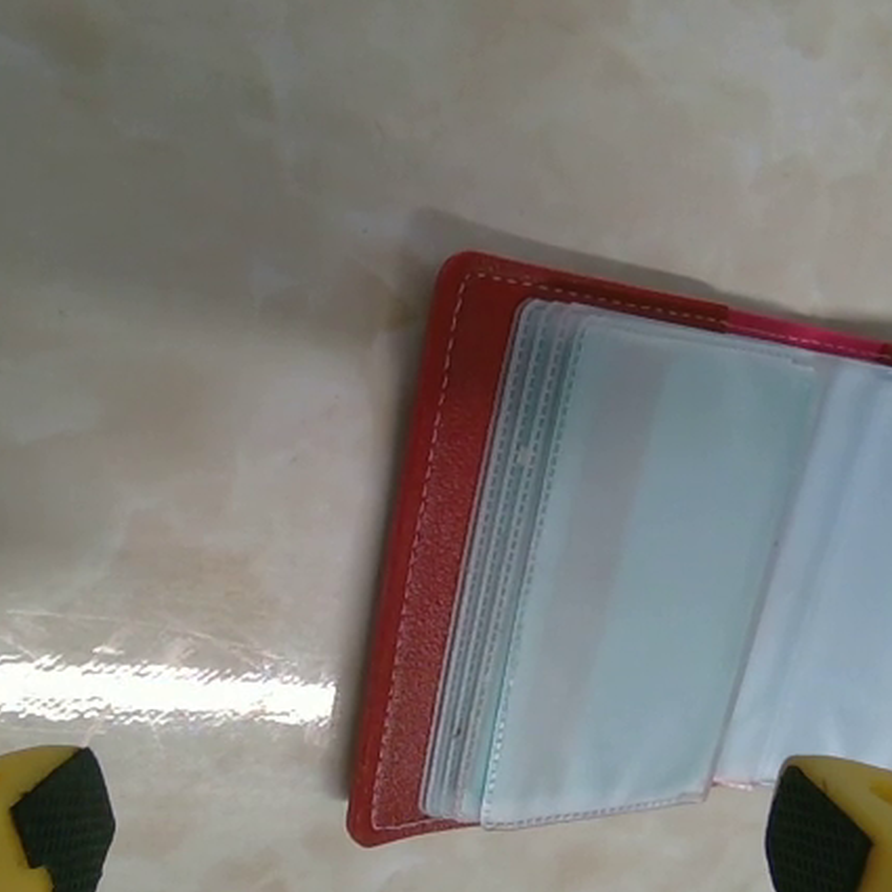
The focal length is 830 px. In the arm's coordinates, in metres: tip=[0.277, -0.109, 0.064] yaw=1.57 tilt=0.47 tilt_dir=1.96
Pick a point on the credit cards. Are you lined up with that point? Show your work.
Credit cards: at (664, 546)
Spot straight below the gripper: (305, 614)
Offset right in the picture ~ 0.063 m
Offset up in the picture ~ 0.008 m
Picture right, in the arm's axes = (cos(yaw), sin(yaw)) = (cos(1.57), sin(1.57)) = (0.001, 1.000)
Picture up, in the arm's axes = (-sin(yaw), cos(yaw)) = (-1.000, 0.001)
Move = offset right * picture right + offset up * picture up = 0.063 * (0.001, 1.000) + 0.008 * (-1.000, 0.001) = (-0.008, 0.063) m
Goal = tip + move = (0.277, -0.109) + (-0.008, 0.063) = (0.269, -0.046) m
Distance to move = sqrt((-0.008)**2 + 0.063**2) = 0.064 m
Lined up (within 0.02 m)? 0.064 >= 0.02, so no
